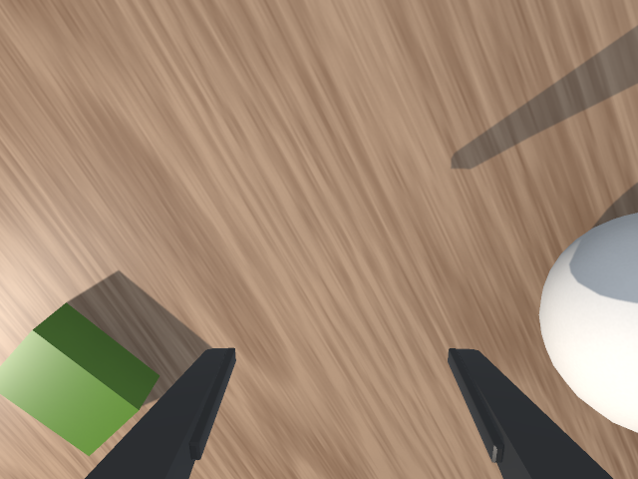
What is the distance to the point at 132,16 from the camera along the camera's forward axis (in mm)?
140

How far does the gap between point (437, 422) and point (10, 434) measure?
0.633 ft

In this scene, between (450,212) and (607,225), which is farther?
(450,212)

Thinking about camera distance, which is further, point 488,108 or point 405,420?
point 405,420

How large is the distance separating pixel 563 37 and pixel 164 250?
15.3cm

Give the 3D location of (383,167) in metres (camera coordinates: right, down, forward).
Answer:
(0.022, -0.025, 0.153)

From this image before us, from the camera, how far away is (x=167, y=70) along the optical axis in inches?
5.73

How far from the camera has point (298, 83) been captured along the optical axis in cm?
14.5

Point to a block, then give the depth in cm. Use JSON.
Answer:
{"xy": [76, 379], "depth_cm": 16.4}

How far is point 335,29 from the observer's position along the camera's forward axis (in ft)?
0.456

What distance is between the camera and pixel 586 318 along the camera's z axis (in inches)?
4.67

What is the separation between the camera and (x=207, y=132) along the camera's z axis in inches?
5.97

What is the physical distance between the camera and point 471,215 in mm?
157

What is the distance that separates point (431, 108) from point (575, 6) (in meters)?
0.050

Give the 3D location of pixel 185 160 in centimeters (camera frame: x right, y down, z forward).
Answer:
(-4.7, -2.8, 15.5)

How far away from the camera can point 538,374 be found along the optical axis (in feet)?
0.585

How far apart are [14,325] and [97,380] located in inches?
1.97

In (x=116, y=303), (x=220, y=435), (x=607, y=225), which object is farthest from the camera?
(x=220, y=435)
